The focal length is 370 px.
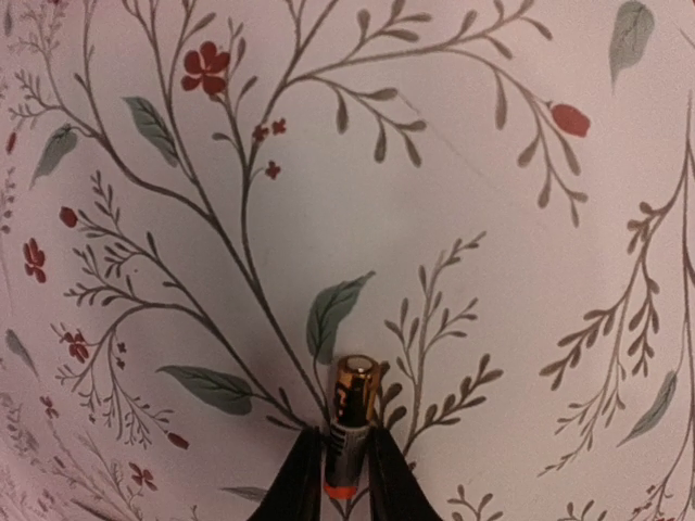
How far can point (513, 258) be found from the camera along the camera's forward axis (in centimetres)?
8.0

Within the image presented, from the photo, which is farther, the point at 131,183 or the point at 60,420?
the point at 60,420

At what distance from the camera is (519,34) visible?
70 mm

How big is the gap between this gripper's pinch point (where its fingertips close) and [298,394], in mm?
20

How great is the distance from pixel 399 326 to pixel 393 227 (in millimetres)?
24

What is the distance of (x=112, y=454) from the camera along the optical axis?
115mm

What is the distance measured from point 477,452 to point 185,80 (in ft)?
0.425

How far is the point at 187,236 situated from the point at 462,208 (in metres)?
0.069

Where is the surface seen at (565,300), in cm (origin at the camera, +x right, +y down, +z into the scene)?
(5.4, 1.1, 8.0)

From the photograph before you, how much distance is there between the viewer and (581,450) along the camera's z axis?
8.5 cm

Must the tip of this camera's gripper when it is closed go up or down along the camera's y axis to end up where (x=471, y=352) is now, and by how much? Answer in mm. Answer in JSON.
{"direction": "up", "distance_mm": 29}

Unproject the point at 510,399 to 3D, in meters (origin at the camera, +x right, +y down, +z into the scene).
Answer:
(0.044, 0.038, 0.086)

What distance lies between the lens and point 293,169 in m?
0.085

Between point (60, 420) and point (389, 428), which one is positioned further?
point (60, 420)

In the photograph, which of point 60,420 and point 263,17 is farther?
point 60,420

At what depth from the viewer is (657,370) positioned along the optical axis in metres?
0.078

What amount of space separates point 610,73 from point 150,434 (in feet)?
0.582

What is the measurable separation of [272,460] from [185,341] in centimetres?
4.5

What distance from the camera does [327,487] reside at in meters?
0.097

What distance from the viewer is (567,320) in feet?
0.264

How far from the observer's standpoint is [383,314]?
87 mm

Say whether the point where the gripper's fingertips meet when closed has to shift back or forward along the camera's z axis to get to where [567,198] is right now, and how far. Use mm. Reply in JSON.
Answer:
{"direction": "back", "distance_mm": 17}

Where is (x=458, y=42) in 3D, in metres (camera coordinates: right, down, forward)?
(0.026, -0.049, 0.073)

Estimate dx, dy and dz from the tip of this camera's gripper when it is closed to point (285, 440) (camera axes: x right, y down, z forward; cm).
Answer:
(-1.8, 0.2, 0.6)
